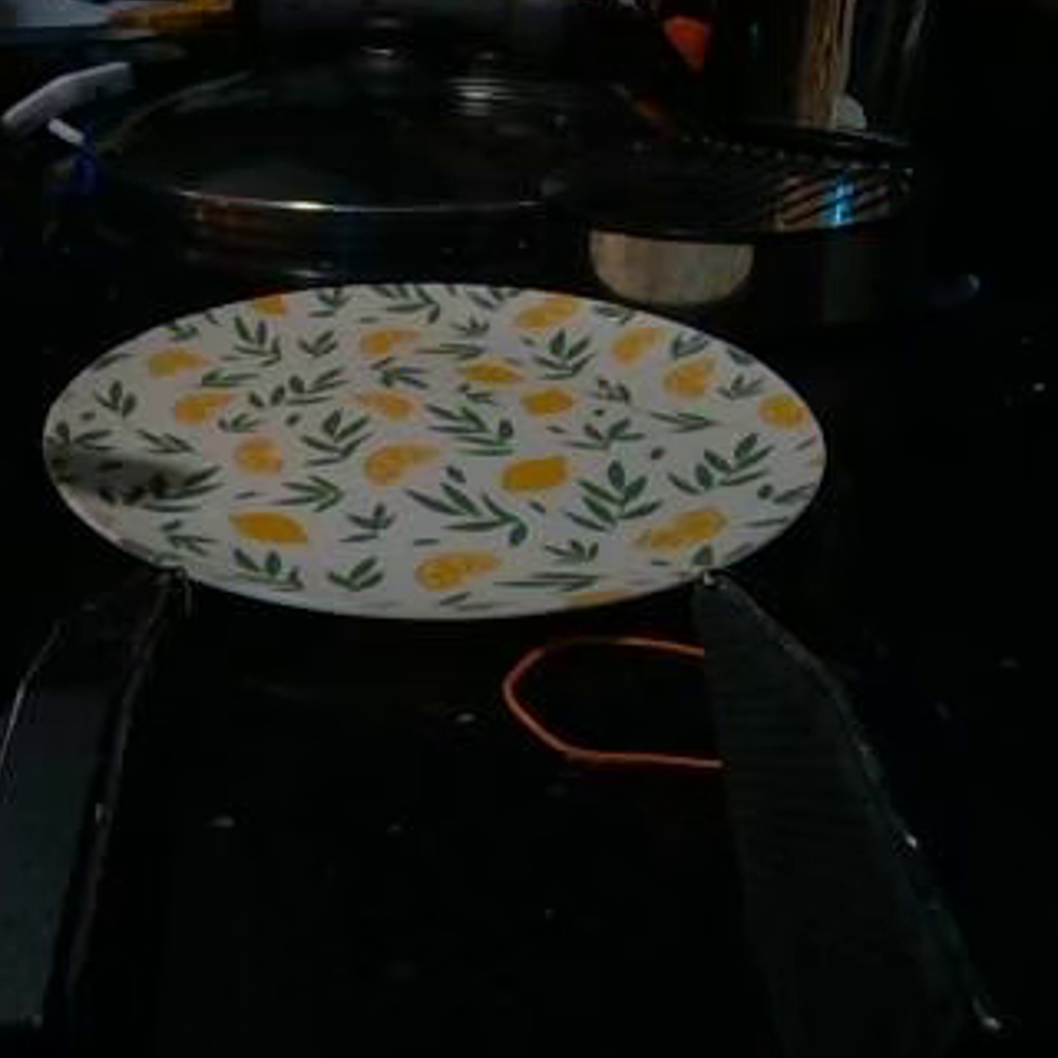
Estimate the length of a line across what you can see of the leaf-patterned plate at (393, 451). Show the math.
Actual span ~ 18.1 cm
Opposite edges: (47, 451), (824, 451)
Span in the image = 824 - 47 = 777 px
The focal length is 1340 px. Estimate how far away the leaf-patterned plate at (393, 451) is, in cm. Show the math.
Distance from the camera = focal length * actual span / span in the image = 1340 * 18.1 / 777 = 31.2 cm
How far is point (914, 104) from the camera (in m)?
0.432
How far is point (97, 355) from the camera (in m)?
0.403
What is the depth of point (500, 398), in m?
0.355
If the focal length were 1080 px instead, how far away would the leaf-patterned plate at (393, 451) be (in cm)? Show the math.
Distance from the camera = focal length * actual span / span in the image = 1080 * 18.1 / 777 = 25.2 cm
